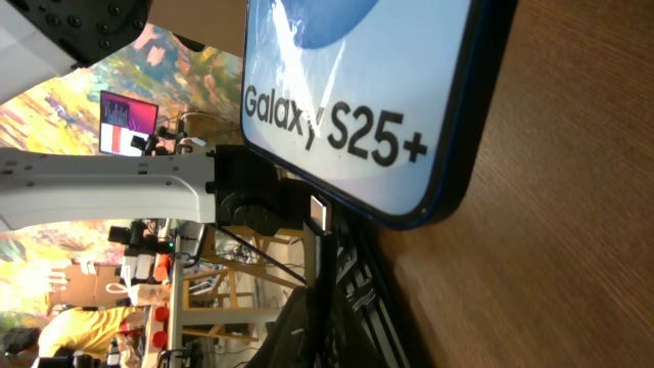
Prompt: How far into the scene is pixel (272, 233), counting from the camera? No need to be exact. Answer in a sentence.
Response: The camera sees pixel (272, 233) at a depth of 38cm.

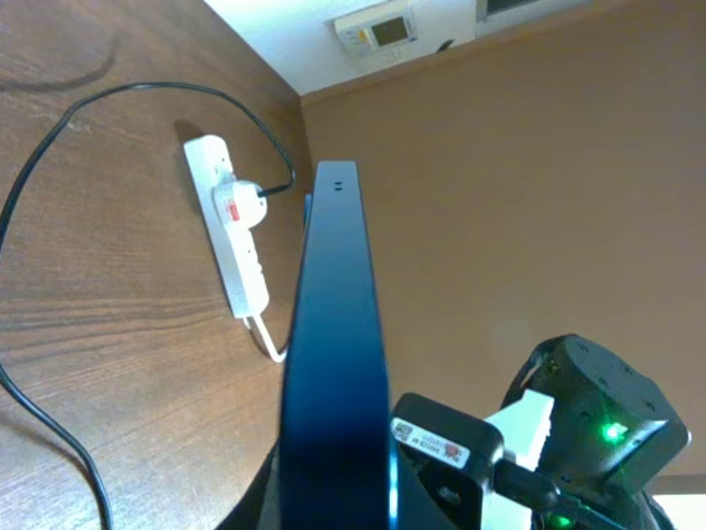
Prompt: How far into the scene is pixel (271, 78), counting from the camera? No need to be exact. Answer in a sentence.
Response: The camera sees pixel (271, 78) at a depth of 83cm.

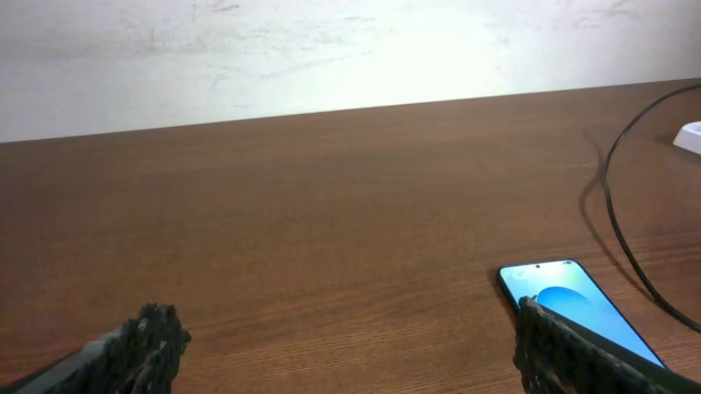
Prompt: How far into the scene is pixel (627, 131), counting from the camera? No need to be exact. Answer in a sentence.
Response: The camera sees pixel (627, 131) at a depth of 53cm.

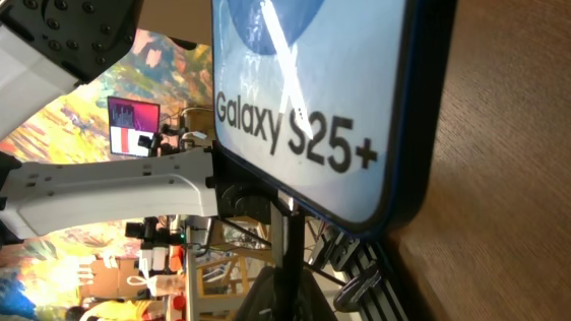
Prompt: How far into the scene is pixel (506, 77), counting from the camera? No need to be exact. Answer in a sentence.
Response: The camera sees pixel (506, 77) at a depth of 24cm.

